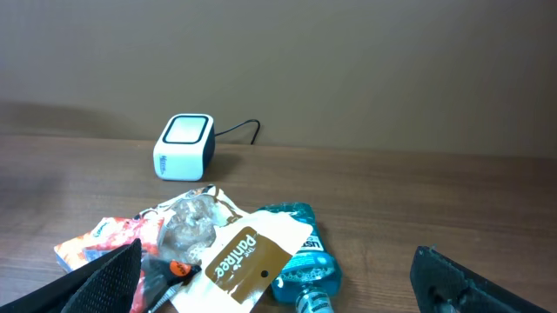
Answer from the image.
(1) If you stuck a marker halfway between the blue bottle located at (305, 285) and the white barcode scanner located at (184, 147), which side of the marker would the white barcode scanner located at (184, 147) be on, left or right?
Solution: Left.
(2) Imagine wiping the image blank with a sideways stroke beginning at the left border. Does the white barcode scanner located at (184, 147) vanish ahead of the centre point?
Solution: Yes.
